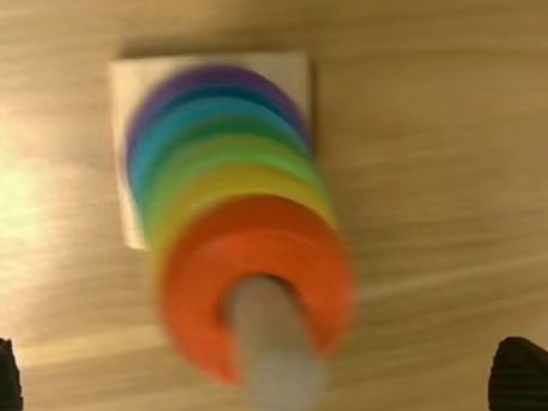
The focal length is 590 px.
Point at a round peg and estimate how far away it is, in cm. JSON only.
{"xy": [279, 368], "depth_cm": 10.0}
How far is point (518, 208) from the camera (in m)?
0.30
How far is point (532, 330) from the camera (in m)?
0.33
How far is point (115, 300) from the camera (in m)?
0.29
